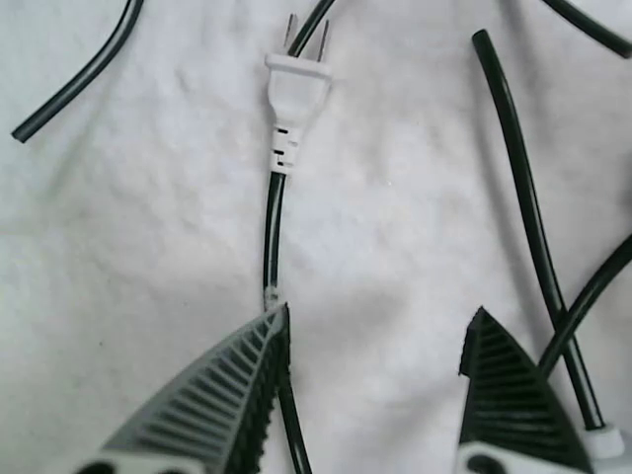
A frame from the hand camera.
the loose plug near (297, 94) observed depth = 14.6 centimetres
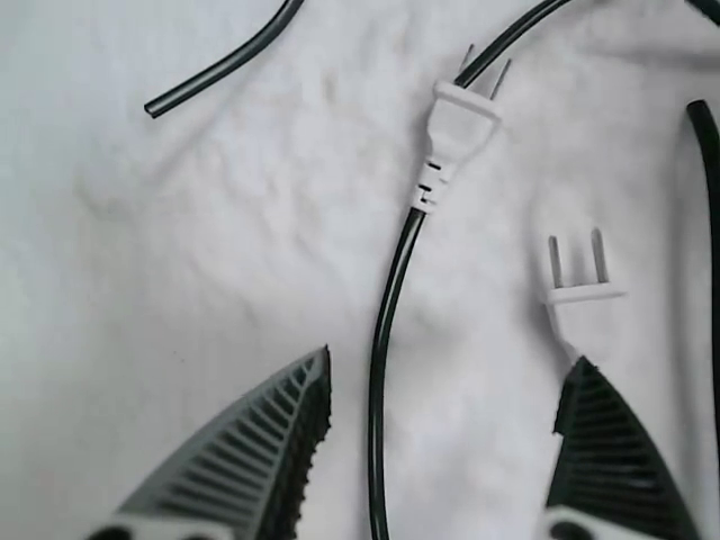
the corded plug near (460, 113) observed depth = 15.2 centimetres
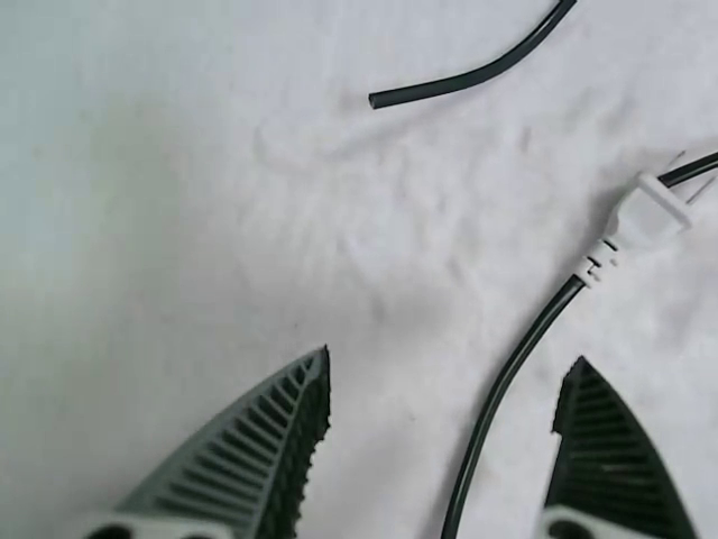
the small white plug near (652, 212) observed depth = 15.6 centimetres
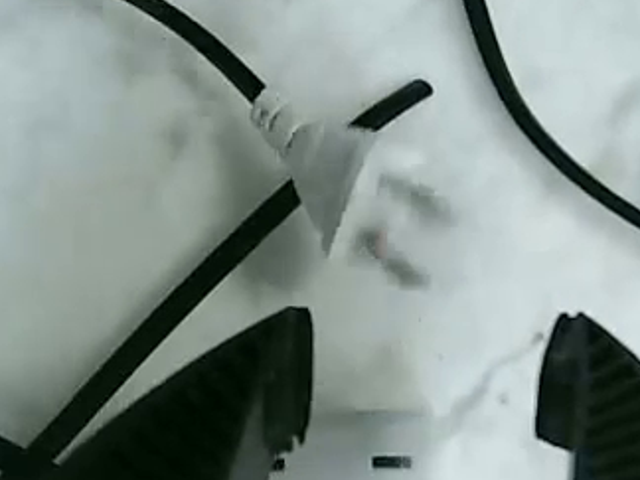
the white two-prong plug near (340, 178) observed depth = 16.3 centimetres
